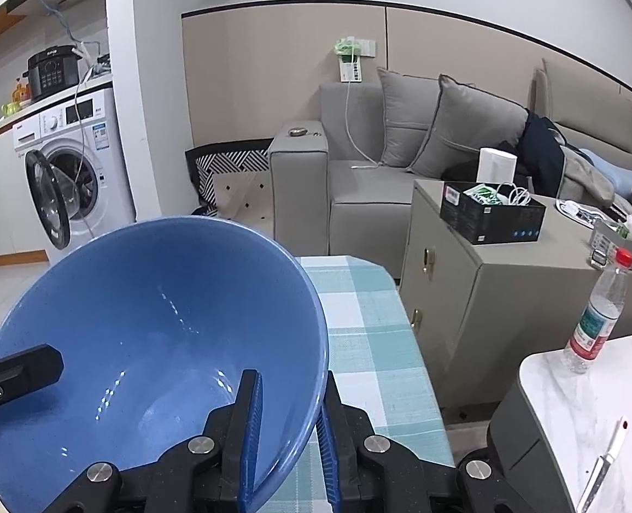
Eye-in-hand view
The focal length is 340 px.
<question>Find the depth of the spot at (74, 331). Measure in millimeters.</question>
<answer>151</answer>
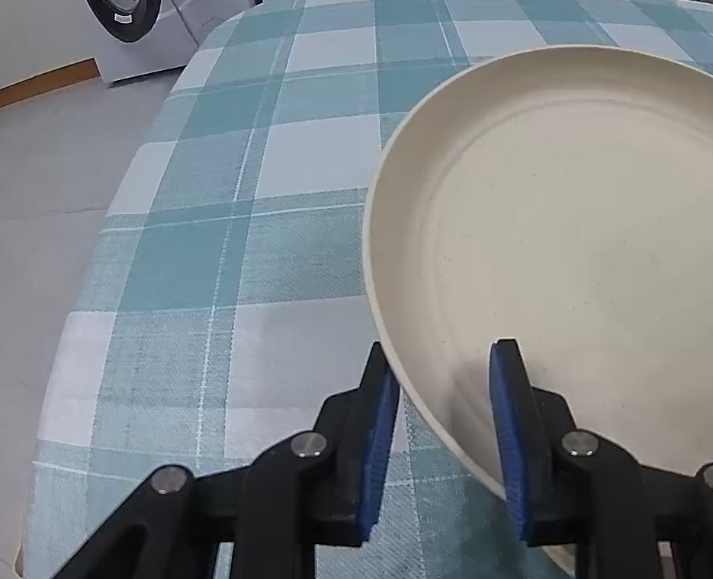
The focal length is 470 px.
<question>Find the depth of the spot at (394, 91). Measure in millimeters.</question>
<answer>316</answer>
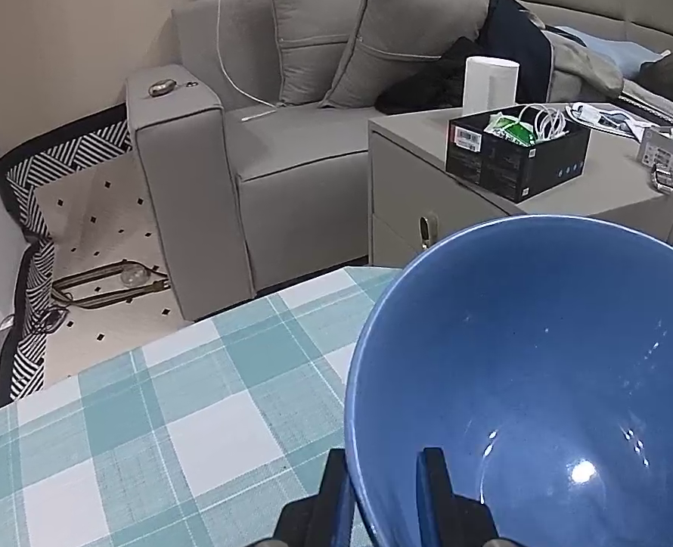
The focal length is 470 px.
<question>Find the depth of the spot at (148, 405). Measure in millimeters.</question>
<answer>369</answer>
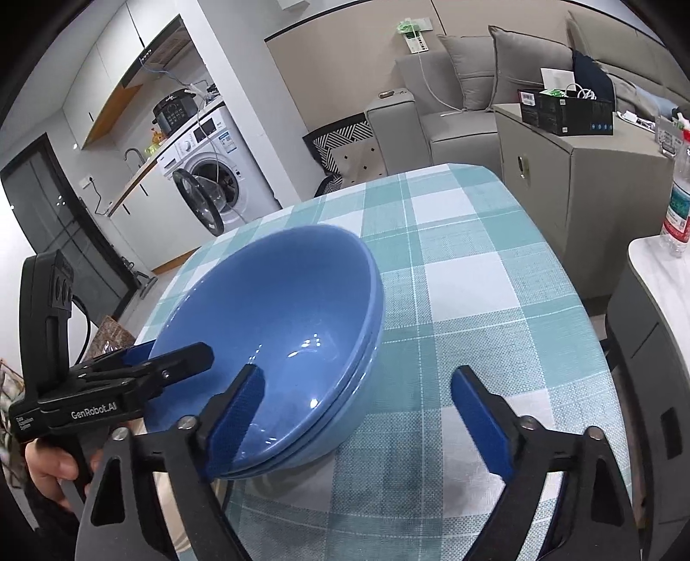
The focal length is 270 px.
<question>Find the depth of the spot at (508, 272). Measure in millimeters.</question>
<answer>215</answer>
